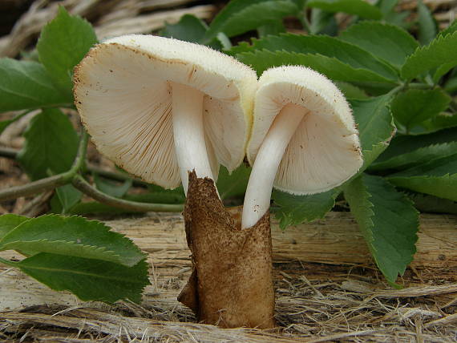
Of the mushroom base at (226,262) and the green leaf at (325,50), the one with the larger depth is the green leaf.
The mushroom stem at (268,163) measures 1.1 cm across.
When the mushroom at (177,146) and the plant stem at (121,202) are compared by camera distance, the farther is the plant stem.
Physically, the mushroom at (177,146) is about 14.5 cm in length.
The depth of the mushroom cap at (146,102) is 34.8 cm.
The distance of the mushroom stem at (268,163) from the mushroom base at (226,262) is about 5.1 cm.
